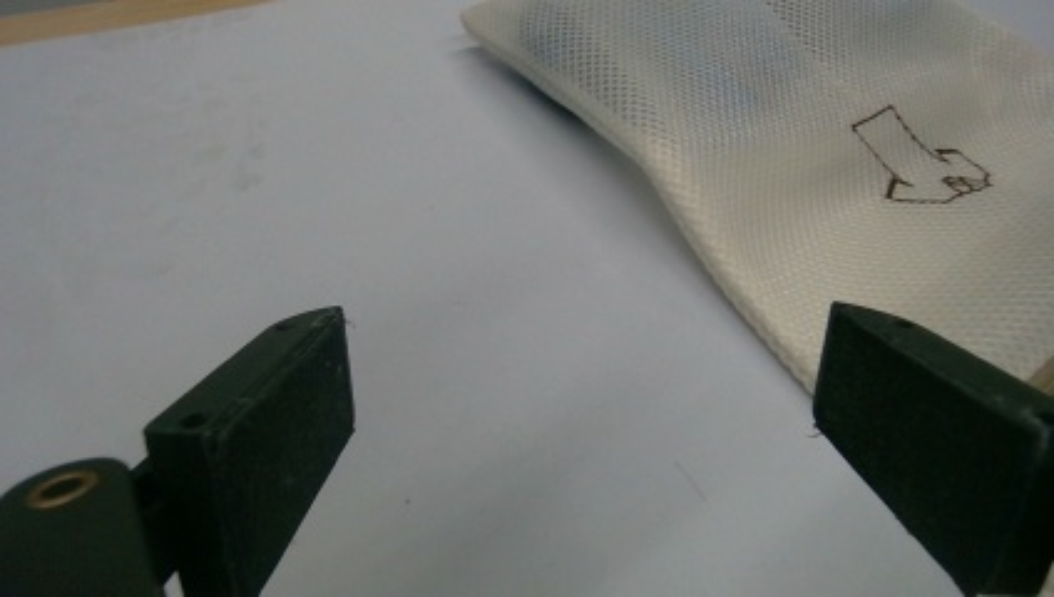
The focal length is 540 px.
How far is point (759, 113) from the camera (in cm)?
24.0
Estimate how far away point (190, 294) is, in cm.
19.6
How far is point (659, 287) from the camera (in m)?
0.205
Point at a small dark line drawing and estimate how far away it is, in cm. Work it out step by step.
Pixel: (935, 175)
Edge pixels: (854, 129), (958, 197)
Span in pixels = √((958 - 854)² + (197 - 129)²) = 124 px
Actual span ≈ 5.3 cm
Depth = focal length · actual span / span in pixels = 540 · 5.3 / 124 = 23.1 cm
